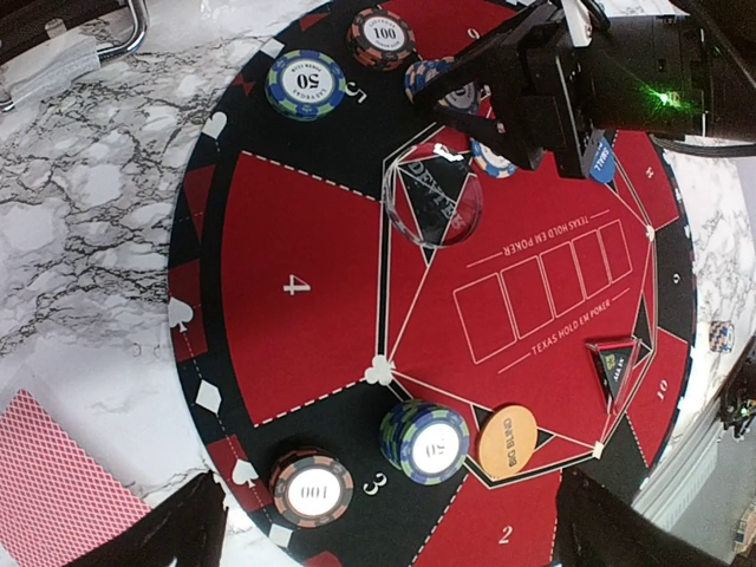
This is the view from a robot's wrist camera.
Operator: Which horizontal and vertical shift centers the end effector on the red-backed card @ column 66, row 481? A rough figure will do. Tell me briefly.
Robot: I'd say 15cm to the left and 5cm down.
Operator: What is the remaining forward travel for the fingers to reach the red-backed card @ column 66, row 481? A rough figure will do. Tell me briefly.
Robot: 2cm along the approach axis.
